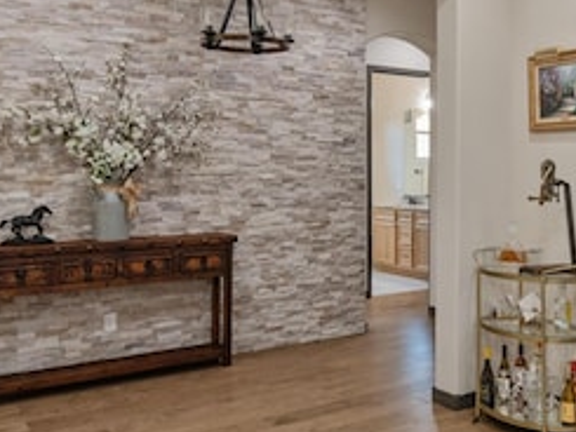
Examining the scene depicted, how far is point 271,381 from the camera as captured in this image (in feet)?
16.3

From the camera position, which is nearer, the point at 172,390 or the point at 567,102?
the point at 567,102

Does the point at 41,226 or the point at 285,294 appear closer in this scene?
the point at 41,226

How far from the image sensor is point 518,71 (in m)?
4.20

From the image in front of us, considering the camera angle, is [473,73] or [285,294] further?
[285,294]

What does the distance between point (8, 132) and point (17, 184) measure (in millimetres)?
327

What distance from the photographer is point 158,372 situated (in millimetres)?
5344

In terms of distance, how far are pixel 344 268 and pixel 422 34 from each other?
2.26 metres

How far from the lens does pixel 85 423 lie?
4360 millimetres

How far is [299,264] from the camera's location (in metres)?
6.06

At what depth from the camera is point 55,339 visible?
17.2 feet

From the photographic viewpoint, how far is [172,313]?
18.4 ft

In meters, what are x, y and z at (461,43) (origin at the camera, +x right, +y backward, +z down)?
(1.00, -4.10, -0.99)

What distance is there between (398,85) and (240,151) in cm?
577

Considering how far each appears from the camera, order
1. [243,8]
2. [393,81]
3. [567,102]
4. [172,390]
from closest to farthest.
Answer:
[567,102] < [172,390] < [243,8] < [393,81]

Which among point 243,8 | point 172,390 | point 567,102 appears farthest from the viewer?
point 243,8

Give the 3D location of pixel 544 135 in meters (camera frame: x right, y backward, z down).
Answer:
(1.48, -4.04, -0.47)

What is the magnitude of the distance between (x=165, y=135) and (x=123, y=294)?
1.15 metres

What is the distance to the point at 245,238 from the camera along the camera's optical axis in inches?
231

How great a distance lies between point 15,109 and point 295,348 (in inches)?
102

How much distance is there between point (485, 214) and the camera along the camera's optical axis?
13.7 ft

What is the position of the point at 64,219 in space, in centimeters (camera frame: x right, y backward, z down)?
(-141, -525, 3)

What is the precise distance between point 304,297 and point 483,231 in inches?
87.2
